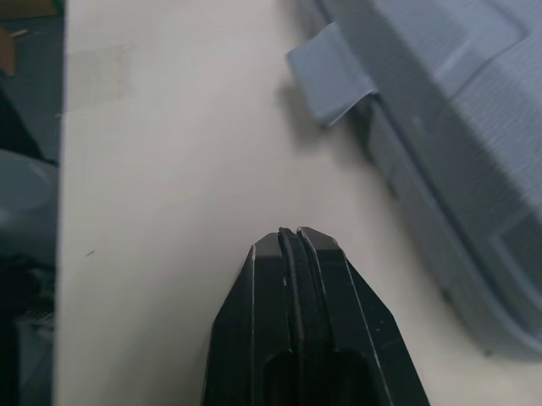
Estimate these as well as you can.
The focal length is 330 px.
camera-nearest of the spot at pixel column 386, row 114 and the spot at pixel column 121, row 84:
The spot at pixel column 386, row 114
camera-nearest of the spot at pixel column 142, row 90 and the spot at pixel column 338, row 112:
The spot at pixel column 338, row 112
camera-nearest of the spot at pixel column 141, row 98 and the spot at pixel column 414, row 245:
The spot at pixel column 414, row 245
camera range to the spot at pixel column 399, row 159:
0.10 meters
